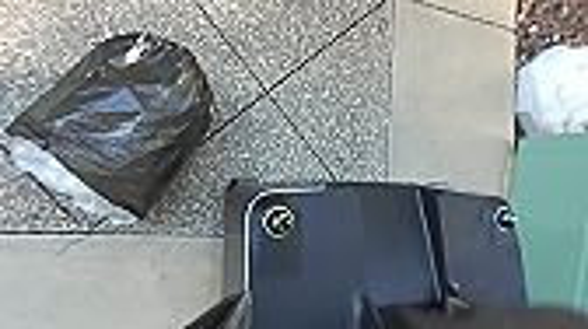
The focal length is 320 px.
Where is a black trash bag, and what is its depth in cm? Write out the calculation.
Location: (120, 120)
Edges: (74, 174), (173, 47)
Size in the image = √((173 − 74)² + (174 − 47)²) = 161 px
True size ≈ 30.0 cm
Distance from the camera = focal length × true size ÷ size in the image = 320 × 30.0 ÷ 161 = 59.6 cm
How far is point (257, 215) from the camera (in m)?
0.565
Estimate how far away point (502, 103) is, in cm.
121.6
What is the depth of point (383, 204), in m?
0.717
